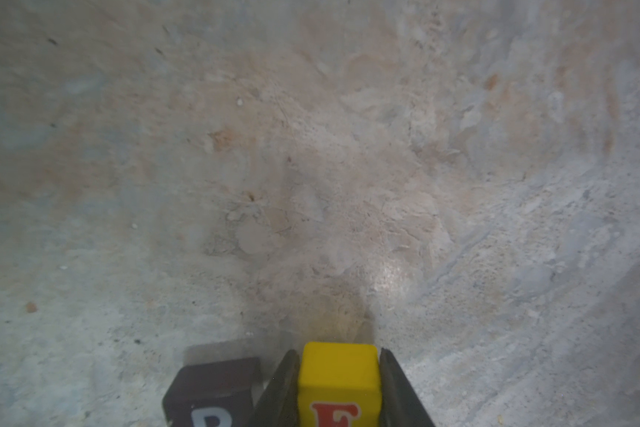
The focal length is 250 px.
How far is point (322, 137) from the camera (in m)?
0.081
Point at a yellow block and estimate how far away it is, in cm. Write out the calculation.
Position in the image: (338, 379)
Opposite edges: (298, 384), (380, 384)
Size in pixels = 380 - 298 = 82 px
Physical size ≈ 2.5 cm
Depth = focal length · physical size / size in pixels = 250 · 2.5 / 82 = 7.6 cm
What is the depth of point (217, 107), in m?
0.076
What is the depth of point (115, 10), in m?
0.068
